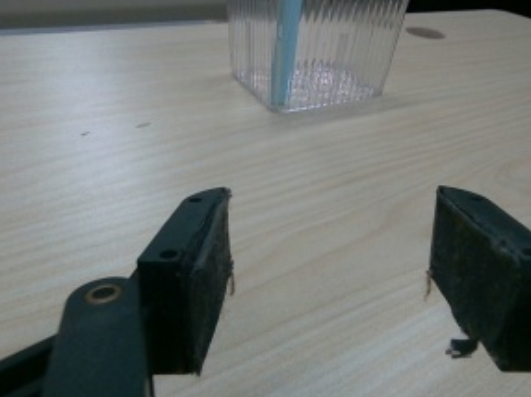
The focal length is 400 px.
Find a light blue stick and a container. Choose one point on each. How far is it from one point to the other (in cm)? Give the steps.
Light blue stick: at (284, 28), depth ≈ 24.1 cm
Container: at (316, 28), depth ≈ 24.8 cm
Difference in the image plane ≈ 1.9 cm
Depth difference = 24.8 - 24.1 = 0.7 cm
Total distance = √(difference in the image plane² + depth difference²) = √(1.9² + 0.7²) = 2.0 cm
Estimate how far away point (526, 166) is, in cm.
26.0
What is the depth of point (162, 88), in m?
0.295
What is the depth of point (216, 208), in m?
0.087
